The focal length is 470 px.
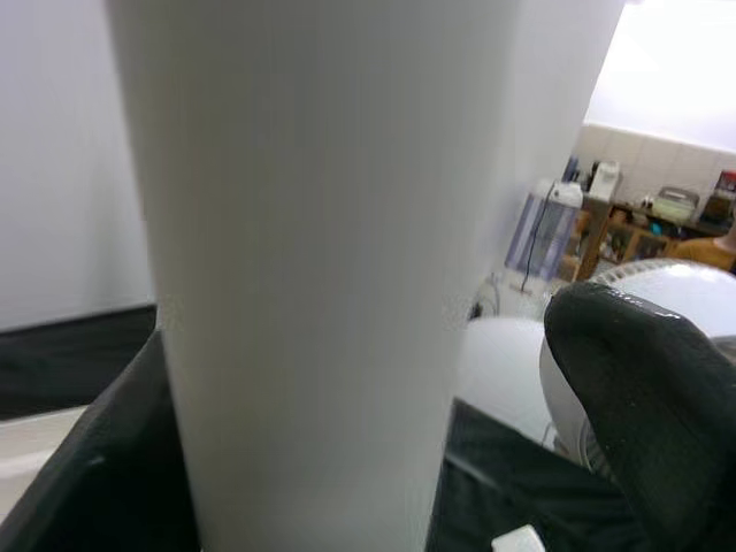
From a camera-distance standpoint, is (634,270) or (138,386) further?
(634,270)

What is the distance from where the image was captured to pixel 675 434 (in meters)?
0.063

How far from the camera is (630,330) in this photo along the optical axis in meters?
0.075

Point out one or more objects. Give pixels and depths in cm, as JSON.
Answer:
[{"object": "white leg", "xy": [311, 276], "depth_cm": 5.5}]

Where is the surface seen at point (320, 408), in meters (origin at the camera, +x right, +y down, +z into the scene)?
(-0.007, 0.017, 0.061)

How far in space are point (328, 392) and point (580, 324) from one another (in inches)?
2.05

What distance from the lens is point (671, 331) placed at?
70 millimetres

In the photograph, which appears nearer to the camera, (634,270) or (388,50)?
(388,50)

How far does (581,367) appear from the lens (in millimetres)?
85

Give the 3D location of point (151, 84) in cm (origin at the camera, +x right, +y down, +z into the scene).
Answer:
(-2.3, -2.0, 4.8)

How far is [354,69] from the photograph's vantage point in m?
0.049

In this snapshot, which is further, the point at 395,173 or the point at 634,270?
the point at 634,270

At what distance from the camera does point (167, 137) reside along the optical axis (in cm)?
5.0

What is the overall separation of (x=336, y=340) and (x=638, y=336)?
0.160ft

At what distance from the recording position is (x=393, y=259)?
6.4 centimetres

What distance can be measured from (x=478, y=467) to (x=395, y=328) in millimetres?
452

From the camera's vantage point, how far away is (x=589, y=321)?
85 mm
